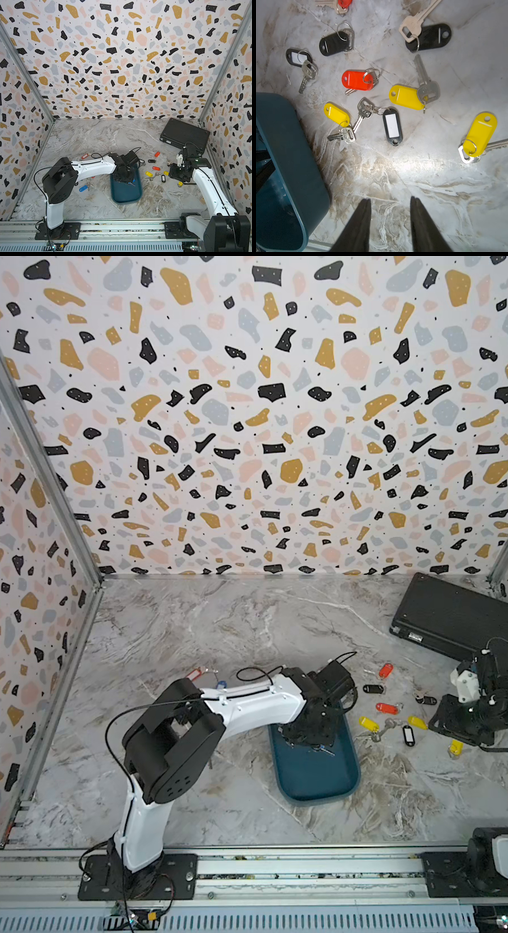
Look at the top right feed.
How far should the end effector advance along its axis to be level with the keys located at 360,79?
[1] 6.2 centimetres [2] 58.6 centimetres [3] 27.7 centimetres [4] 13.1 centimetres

4

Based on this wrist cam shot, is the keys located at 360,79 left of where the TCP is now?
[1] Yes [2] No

1

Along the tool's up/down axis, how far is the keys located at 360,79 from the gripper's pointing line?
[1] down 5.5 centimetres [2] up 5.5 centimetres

2

